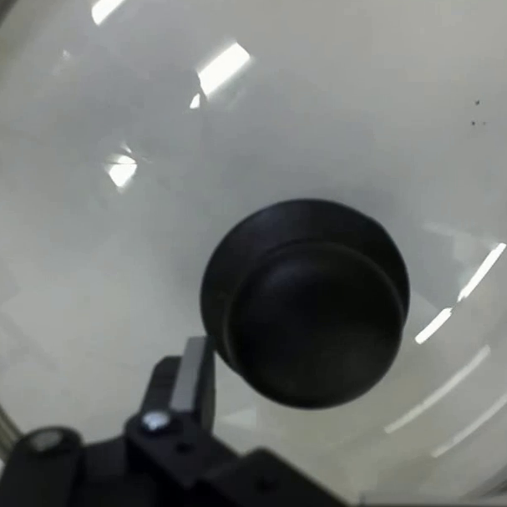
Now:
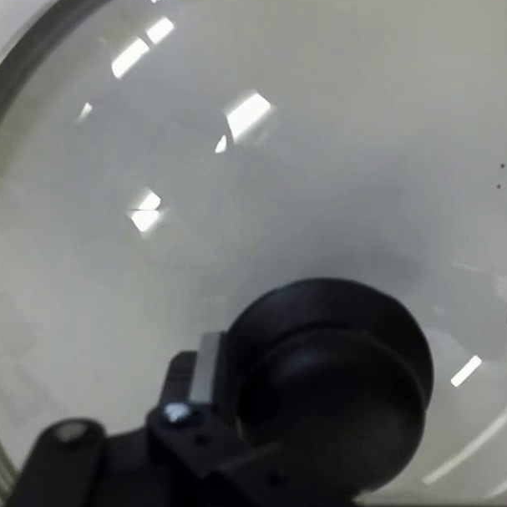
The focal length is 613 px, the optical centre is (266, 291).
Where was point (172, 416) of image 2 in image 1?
on the gripper
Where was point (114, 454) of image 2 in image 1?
on the gripper
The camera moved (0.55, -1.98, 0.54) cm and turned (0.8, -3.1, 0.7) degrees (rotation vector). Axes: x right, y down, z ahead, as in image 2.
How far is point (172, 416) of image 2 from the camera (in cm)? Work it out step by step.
Match in image 1: it moves with the camera, so can't triangulate
Depth ≈ 11.6 cm
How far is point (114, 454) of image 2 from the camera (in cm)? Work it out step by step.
Match in image 1: it moves with the camera, so can't triangulate
Depth ≈ 11.0 cm
